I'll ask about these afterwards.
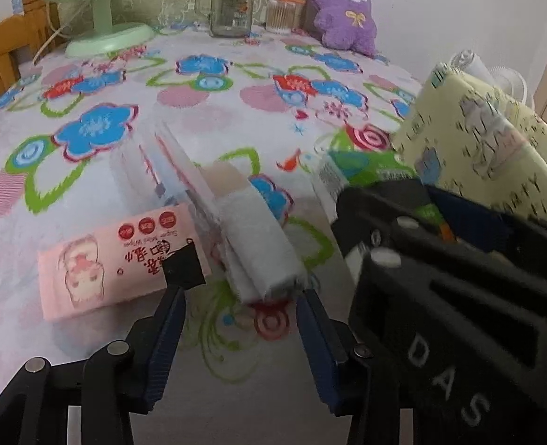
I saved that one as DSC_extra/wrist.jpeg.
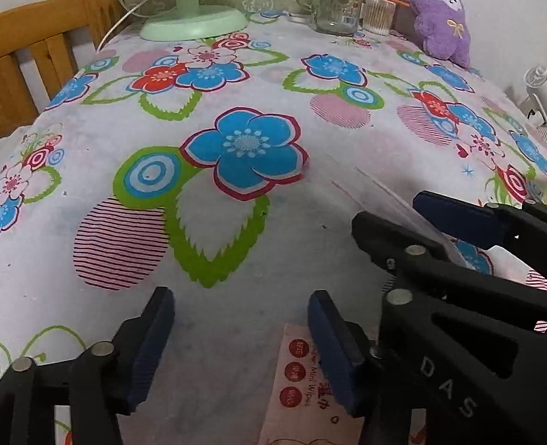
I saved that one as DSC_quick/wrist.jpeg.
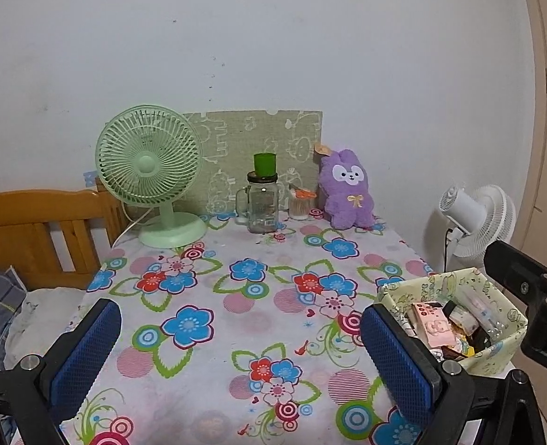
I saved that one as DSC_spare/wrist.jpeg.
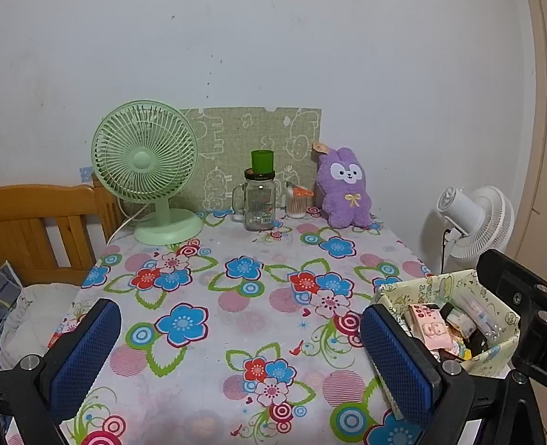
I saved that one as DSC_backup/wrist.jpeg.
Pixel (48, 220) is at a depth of 70 cm.
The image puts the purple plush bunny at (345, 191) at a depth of 71 cm.
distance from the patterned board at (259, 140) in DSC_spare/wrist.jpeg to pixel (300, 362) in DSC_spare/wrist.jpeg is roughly 57 cm
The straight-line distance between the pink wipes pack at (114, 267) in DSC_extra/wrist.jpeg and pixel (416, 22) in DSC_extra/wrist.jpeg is 85 cm.
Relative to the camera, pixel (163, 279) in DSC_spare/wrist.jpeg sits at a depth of 52 cm.
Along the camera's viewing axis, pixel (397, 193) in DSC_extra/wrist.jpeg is 12 cm out.
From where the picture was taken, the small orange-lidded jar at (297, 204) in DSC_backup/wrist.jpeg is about 75 cm away.
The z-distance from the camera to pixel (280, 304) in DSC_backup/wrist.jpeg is 46 cm.
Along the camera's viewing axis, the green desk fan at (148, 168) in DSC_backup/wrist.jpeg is 50 cm out.
